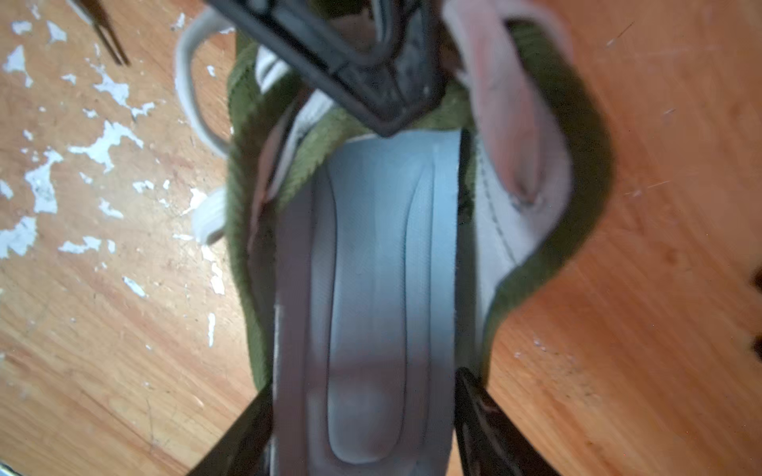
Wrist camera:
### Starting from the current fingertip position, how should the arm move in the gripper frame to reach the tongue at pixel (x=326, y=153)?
Left 1.1 cm, then up 7.6 cm, then back 0.1 cm.

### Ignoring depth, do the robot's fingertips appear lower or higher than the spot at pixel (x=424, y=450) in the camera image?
Higher.

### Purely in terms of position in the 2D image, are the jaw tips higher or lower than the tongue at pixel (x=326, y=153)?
Lower.

